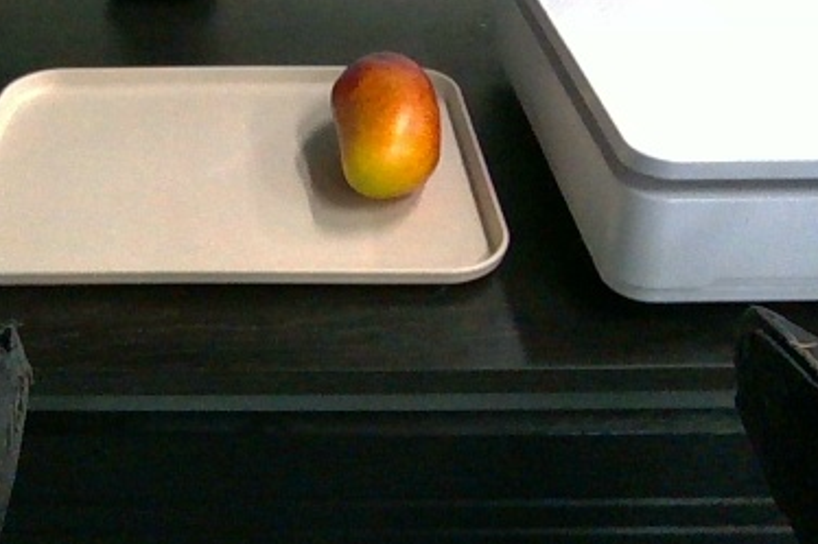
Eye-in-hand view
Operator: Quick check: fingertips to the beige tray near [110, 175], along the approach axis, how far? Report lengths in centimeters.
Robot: 35.4 cm
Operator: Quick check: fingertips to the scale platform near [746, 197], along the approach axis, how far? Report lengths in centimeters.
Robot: 22.5 cm
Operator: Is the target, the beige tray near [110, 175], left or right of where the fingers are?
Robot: left
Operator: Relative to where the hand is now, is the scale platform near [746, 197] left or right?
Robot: right
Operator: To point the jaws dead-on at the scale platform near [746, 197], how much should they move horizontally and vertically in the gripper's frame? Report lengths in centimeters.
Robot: 18.0 cm right, 13.5 cm down
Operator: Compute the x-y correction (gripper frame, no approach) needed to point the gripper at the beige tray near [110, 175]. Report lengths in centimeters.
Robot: 11.3 cm left, 20.6 cm down
